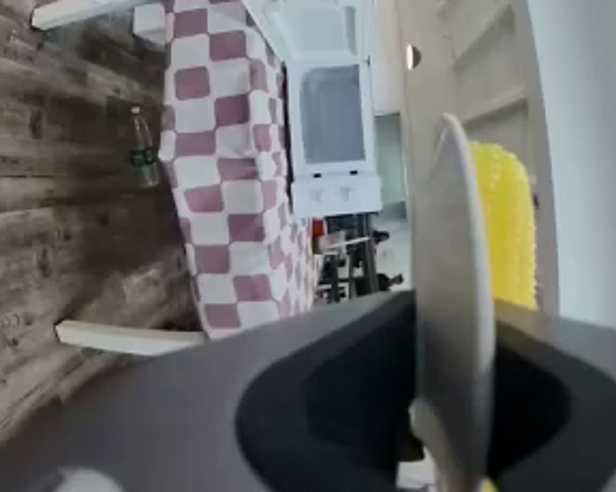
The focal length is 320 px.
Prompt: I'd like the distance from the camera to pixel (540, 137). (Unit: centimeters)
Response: The camera is 157.9 centimeters from pixel (540, 137).

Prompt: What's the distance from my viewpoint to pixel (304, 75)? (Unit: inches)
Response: I'd estimate 33.6 inches.

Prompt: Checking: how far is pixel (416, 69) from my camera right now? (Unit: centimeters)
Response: 513.9 centimeters from the camera.

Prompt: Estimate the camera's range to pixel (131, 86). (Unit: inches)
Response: It's 51.3 inches away.

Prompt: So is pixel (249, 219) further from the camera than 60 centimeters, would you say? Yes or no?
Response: yes

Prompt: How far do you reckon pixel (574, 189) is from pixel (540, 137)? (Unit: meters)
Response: Around 0.414 meters, point to point.

